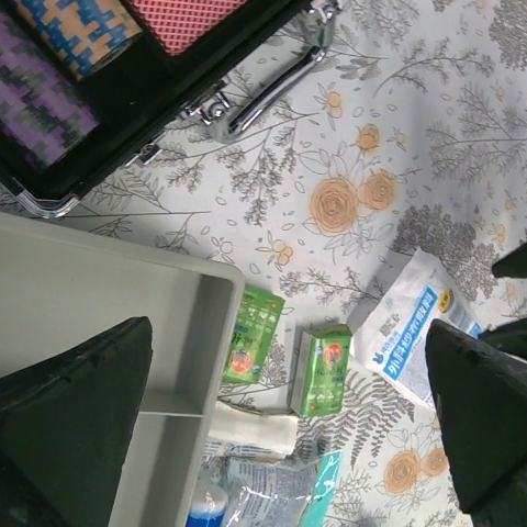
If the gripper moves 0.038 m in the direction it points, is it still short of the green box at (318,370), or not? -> yes
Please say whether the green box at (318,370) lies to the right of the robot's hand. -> yes
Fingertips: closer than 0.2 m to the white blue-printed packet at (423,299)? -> no
